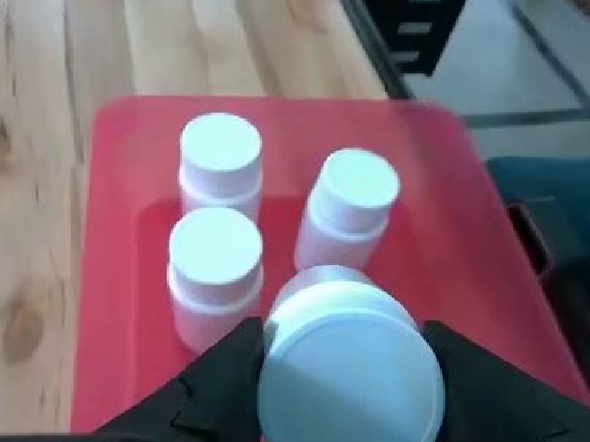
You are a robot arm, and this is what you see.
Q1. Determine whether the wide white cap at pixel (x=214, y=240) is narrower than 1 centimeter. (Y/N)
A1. N

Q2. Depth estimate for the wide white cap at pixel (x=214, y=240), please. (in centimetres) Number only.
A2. 18.8

